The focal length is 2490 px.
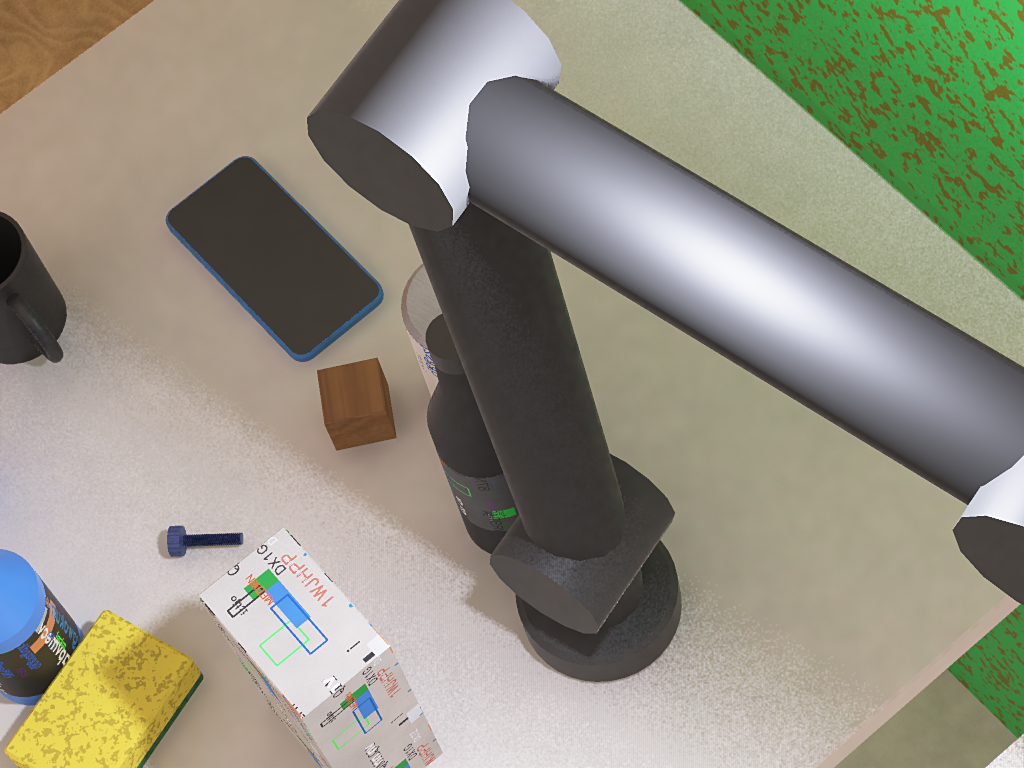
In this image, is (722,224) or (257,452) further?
(257,452)

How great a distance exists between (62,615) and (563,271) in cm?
38.7

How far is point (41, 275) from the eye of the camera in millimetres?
1597

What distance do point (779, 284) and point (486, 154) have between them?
129 millimetres

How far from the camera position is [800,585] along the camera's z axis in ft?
4.880

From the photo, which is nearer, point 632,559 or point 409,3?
point 409,3

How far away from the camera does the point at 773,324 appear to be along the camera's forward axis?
0.961m

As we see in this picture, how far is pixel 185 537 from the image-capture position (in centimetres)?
154.4

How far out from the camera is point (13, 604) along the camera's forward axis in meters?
1.431

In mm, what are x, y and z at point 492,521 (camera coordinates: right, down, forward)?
(-12, 81, 1475)

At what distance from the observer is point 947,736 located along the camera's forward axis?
2.390 meters

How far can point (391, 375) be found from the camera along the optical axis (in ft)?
5.222

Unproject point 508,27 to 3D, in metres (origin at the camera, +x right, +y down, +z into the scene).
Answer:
(-0.001, -0.144, 1.006)

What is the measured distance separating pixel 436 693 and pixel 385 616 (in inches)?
2.38

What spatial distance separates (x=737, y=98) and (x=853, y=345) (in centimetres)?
72.0

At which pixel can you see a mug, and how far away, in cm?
(27,300), 158.6 cm

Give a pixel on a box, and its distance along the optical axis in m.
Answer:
(319,661), 1.318 m

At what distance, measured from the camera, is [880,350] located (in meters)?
0.950

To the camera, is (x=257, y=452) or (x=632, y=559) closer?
(x=632, y=559)
